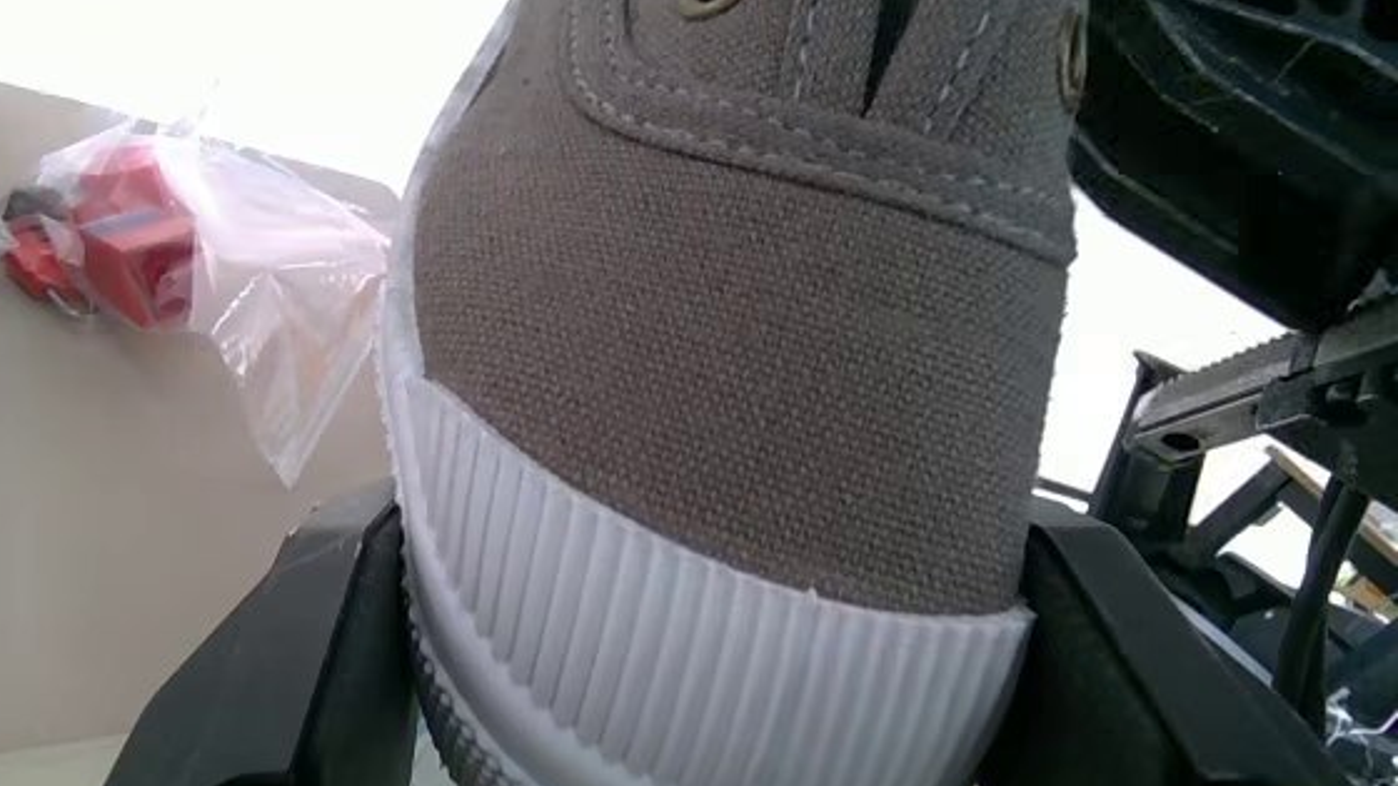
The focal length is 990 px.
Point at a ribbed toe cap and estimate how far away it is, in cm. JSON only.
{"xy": [697, 657], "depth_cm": 6.5}
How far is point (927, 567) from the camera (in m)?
0.069
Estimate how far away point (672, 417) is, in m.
0.068
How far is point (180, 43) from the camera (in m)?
0.635
